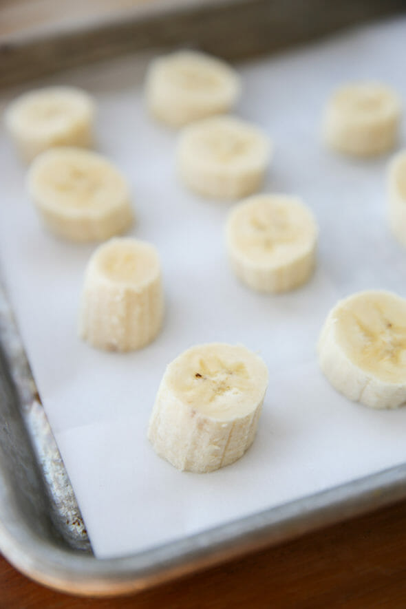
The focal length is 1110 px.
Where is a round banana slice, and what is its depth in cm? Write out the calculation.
Position in the image: (208, 406)
Opposite edges: (174, 465), (243, 347)
Span in pixels = √((243 − 174)² + (465 − 347)²) = 137 px
Actual span ≈ 3.9 cm
Depth = focal length × actual span / span in pixels = 1110 × 3.9 / 137 = 31.6 cm
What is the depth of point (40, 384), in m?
0.35
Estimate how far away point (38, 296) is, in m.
0.38
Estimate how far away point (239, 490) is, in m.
0.32
